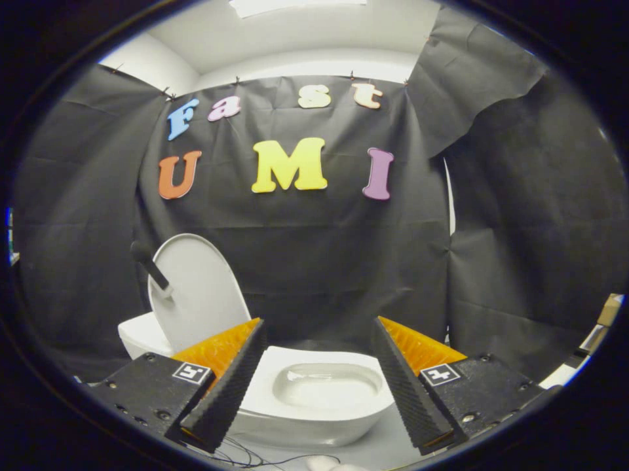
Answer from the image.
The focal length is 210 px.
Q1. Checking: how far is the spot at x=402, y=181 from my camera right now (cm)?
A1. 102.2 centimetres

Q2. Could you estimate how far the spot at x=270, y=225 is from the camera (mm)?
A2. 1094 millimetres

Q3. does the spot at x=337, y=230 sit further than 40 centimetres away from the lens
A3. yes

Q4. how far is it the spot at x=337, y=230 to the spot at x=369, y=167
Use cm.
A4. 42.5 centimetres

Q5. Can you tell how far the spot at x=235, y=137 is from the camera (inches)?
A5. 42.4 inches

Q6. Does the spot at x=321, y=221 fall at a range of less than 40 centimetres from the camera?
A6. no

